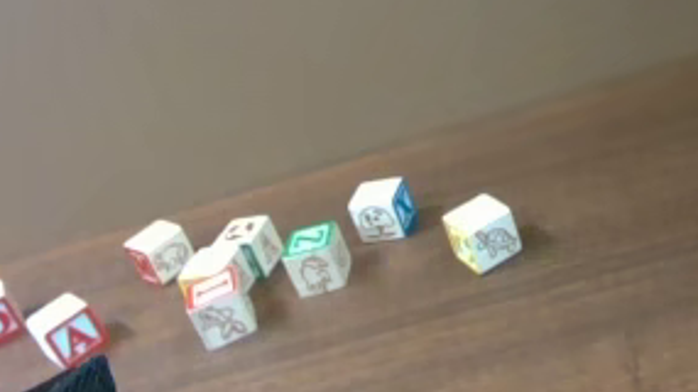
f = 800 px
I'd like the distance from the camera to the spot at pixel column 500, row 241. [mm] around 454 millimeters
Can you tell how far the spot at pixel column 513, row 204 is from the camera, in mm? around 508 millimeters
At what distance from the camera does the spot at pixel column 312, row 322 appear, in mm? around 481 millimeters
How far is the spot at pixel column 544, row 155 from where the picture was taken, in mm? around 547 millimeters
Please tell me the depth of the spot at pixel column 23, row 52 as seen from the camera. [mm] around 634 millimeters
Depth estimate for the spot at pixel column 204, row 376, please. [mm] around 474 millimeters
